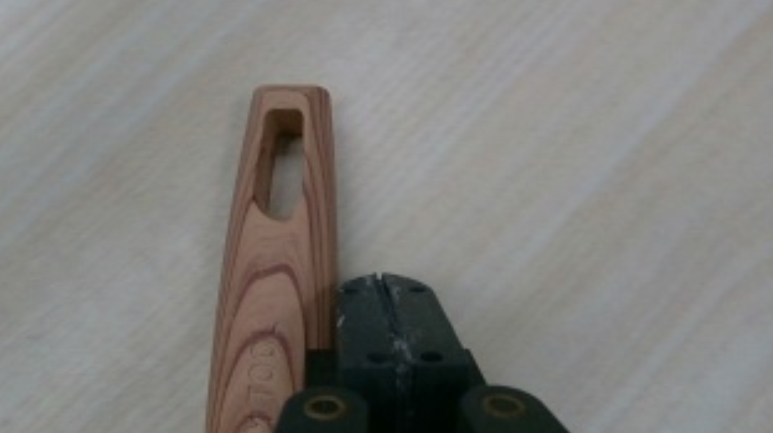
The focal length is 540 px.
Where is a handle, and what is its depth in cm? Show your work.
Pixel: (281, 253)
Opposite edges: (222, 283), (333, 295)
Span in the image = √((333 - 222)² + (295 - 283)²) = 112 px
True span ≈ 1.9 cm
Distance from the camera = focal length × true span / span in the image = 540 × 1.9 / 112 = 9.2 cm
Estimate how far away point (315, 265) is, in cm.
9.3
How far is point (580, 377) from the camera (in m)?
0.11
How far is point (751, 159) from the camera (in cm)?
11.9
